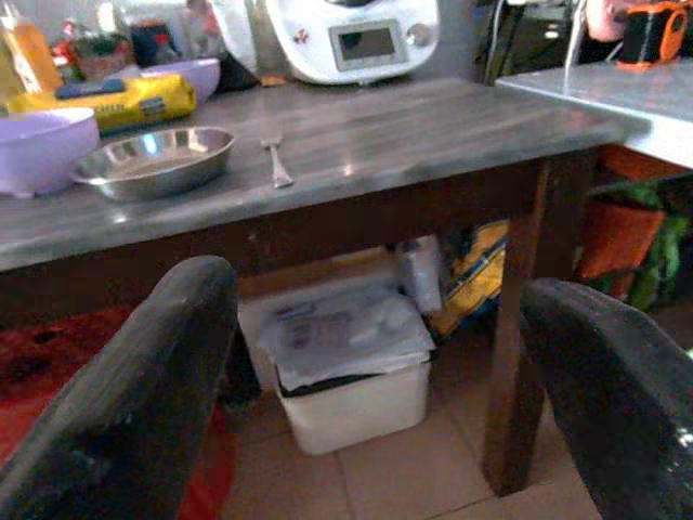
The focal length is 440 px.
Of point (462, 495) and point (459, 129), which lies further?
point (462, 495)

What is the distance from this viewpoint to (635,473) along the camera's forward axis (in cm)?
6.5

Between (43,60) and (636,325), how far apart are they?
91.2 centimetres

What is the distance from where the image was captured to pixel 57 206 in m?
0.427

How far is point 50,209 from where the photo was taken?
1.384 ft

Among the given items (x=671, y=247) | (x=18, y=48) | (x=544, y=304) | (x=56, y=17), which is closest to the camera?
(x=544, y=304)

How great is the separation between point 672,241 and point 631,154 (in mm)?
679

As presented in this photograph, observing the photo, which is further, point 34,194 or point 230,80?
point 230,80

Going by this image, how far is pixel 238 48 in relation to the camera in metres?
0.892

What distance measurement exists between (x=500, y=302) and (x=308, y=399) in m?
0.437

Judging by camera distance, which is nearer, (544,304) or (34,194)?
(544,304)

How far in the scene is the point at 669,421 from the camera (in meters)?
0.059

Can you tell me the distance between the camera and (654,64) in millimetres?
723

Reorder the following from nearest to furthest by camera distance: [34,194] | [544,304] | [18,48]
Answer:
[544,304] < [34,194] < [18,48]

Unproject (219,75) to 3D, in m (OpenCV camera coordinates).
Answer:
(-0.242, -0.348, 0.823)

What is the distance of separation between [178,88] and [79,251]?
382 mm

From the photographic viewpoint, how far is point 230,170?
0.465m

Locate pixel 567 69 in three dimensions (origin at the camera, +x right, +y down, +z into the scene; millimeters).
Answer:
(386, -335, 765)

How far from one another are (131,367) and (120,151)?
488 millimetres

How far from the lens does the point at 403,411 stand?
980mm

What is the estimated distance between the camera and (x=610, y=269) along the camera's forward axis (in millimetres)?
1004

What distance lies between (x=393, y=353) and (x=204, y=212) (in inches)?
22.73

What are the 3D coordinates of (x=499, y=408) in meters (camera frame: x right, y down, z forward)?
(0.256, 0.250, 0.739)
